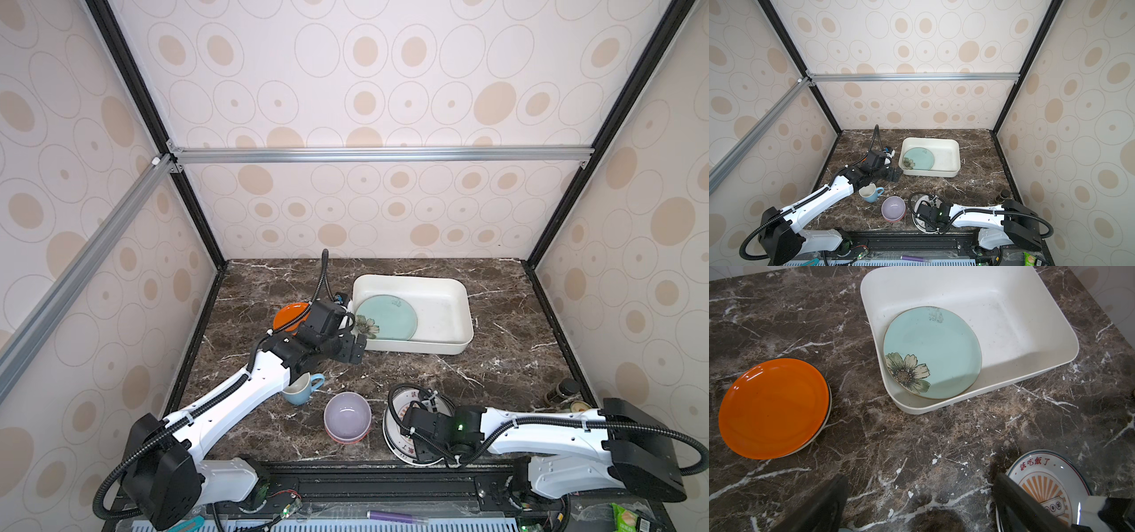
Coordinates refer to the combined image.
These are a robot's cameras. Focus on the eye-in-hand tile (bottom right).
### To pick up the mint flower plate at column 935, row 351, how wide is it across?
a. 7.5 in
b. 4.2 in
a

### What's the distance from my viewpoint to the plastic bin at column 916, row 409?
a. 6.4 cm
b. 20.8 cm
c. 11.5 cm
b

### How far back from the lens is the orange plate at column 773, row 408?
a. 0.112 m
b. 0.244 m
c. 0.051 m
b

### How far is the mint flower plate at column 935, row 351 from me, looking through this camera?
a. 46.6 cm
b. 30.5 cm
b

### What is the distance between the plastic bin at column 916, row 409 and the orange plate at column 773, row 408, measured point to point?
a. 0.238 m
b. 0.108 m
a

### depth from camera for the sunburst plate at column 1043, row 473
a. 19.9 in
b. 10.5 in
b

